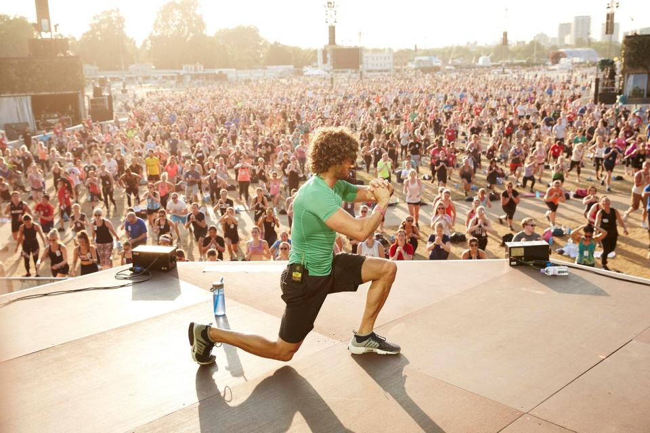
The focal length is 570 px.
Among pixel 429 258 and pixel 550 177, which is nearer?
pixel 429 258

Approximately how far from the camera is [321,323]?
15.5 feet

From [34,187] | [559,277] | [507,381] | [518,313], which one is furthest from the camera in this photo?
[34,187]

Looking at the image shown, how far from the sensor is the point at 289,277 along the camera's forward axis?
11.5 ft

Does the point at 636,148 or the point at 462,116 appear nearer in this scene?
the point at 636,148

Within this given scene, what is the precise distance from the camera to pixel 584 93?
4412cm

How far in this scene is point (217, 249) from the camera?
994cm

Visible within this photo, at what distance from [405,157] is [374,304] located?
739 inches

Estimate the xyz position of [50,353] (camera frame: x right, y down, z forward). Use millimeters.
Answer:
(-2095, 1046, 4328)

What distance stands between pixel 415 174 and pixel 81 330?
29.6 ft

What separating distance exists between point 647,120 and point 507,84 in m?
19.9

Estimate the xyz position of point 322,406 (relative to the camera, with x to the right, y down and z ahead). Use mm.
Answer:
(-14, 1154, 3447)

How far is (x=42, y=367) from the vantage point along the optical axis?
4.11 metres

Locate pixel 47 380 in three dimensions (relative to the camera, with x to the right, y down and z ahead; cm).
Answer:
(-192, 113, 392)

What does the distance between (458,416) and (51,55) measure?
120 ft

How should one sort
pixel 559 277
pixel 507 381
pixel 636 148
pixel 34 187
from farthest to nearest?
pixel 636 148 → pixel 34 187 → pixel 559 277 → pixel 507 381

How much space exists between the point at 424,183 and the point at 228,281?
12716 mm

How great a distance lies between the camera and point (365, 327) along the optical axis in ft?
13.0

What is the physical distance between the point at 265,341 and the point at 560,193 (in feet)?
32.9

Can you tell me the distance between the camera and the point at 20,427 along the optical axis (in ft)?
11.1

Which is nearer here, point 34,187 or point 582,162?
point 34,187

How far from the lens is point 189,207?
44.8 feet

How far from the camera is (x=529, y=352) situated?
405 centimetres
